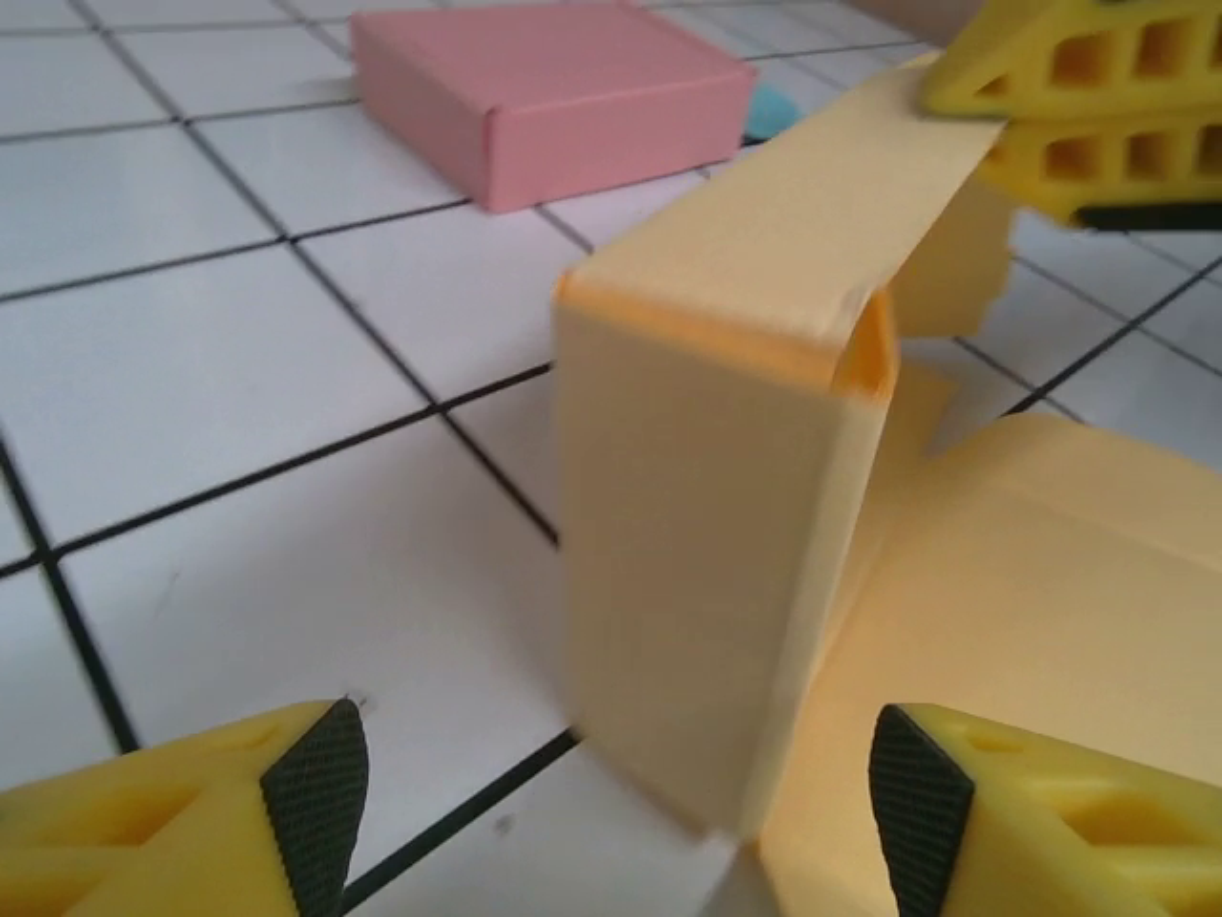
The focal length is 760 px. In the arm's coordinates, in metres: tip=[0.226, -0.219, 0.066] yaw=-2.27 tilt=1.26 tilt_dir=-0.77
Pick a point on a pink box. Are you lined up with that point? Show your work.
Pink box: at (527, 104)
Going straight down, the gripper lands at: (549, 892)
Gap right in the picture ≈ -0.028 m
Gap up in the picture ≈ 0.254 m
Picture right, in the arm's axes = (cos(yaw), sin(yaw)) = (cos(-2.27), sin(-2.27)) = (-0.644, -0.765)
Picture up, in the arm's axes = (-sin(yaw), cos(yaw)) = (0.765, -0.644)
Move = gap right · picture right + gap up · picture up = -0.028 · (-0.644, -0.765) + 0.254 · (0.765, -0.644) = (0.212, -0.142) m
New position = tip + move = (0.226, -0.219) + (0.212, -0.142) = (0.438, -0.361) m
Length of the move = √(0.212² + (-0.142)²) = 0.255 m
Lined up (within 0.02 m)? 0.255 ≥ 0.02, so no
